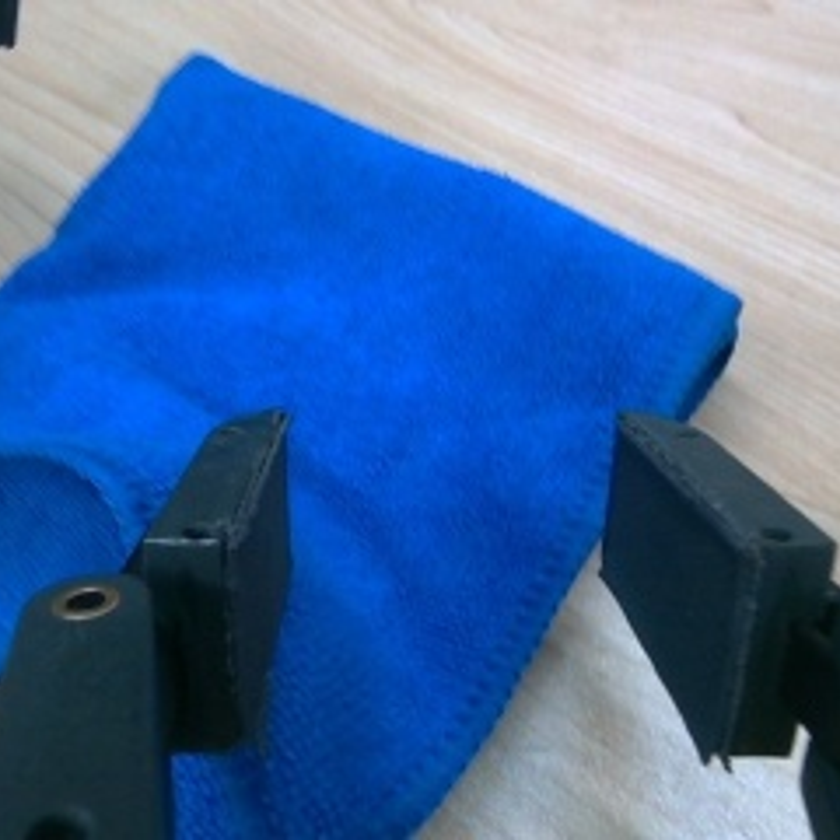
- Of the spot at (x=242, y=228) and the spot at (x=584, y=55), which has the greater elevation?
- The spot at (x=242, y=228).
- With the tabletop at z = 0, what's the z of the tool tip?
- About 4.0 cm.
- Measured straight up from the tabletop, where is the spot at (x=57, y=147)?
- About 0.0 cm.
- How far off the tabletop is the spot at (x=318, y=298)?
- About 1.7 cm.
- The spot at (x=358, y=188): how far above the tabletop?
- About 2.5 cm.
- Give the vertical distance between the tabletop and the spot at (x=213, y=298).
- About 1.6 cm.
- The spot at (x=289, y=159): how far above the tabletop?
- About 2.7 cm.
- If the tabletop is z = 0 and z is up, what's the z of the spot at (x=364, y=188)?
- About 2.5 cm.
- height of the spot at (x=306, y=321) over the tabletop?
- About 1.6 cm.
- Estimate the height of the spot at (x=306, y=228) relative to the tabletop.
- About 2.1 cm.
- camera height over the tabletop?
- About 13.8 cm.
